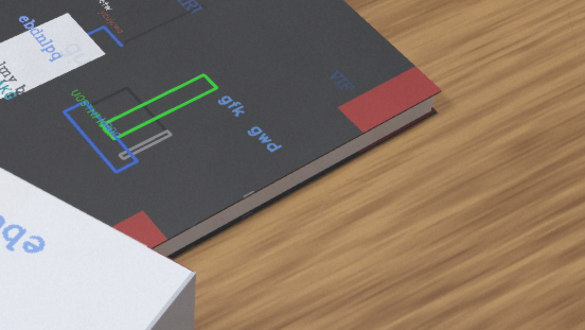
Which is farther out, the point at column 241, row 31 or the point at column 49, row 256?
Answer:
The point at column 241, row 31.
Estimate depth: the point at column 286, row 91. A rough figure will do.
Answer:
57 cm.
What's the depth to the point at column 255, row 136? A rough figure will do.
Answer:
55 cm.
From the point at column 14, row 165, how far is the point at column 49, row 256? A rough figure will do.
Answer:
20 cm.
